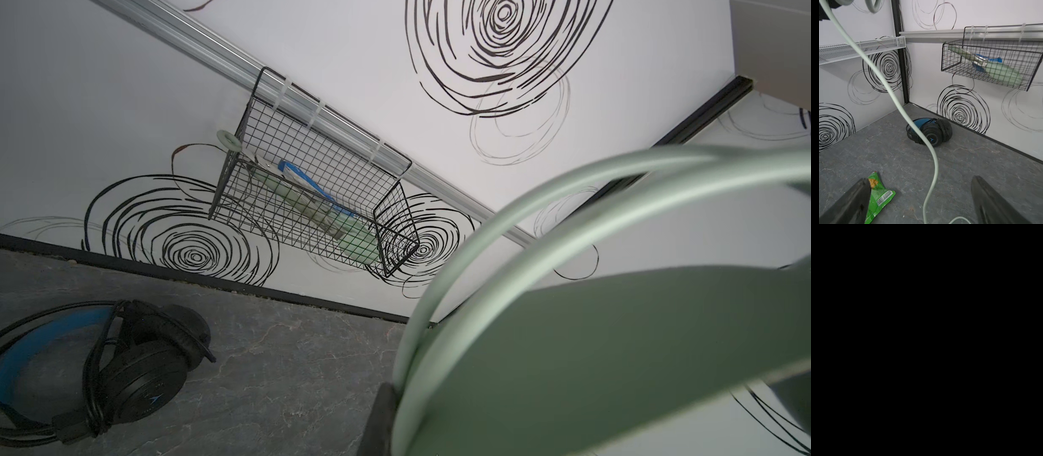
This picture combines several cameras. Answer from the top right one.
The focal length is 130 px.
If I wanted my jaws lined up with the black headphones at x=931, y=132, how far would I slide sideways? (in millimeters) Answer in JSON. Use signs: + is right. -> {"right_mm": 51}
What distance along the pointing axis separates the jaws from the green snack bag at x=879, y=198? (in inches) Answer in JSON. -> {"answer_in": 6.3}
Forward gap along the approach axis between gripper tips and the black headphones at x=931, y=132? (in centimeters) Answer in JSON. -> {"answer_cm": 37.3}
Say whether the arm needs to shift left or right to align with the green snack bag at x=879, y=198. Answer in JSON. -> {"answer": "left"}
